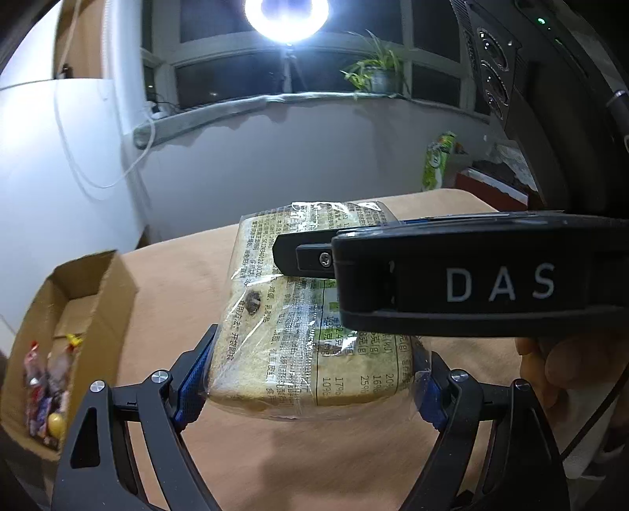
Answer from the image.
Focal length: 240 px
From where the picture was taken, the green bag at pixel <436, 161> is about eighty-four centimetres away.
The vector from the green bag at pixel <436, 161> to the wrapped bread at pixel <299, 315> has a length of one hundred two centimetres.
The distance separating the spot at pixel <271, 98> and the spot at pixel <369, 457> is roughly seventy-seven centimetres.
